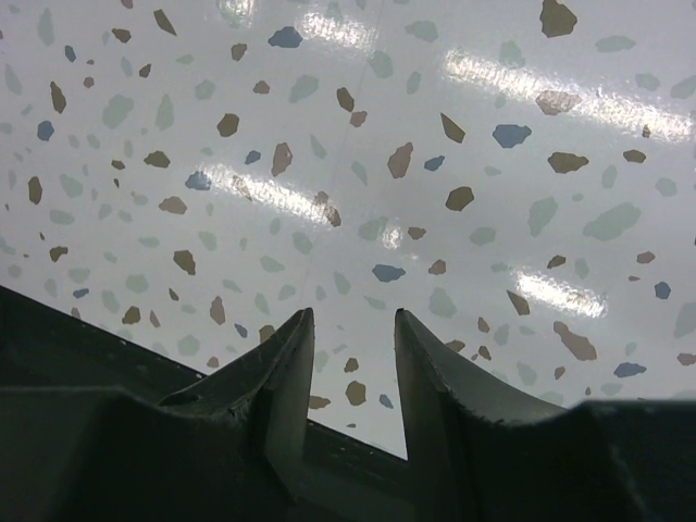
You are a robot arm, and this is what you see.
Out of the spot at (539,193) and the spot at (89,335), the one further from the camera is the spot at (89,335).
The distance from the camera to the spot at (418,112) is 23 cm.
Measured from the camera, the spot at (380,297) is 27 cm away.
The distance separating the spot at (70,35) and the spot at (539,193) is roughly 30 cm.
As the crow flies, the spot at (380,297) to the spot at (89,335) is 23 cm.
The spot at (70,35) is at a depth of 27 cm.
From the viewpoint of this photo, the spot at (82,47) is 27 cm away.
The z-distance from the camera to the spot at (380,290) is 27 cm.
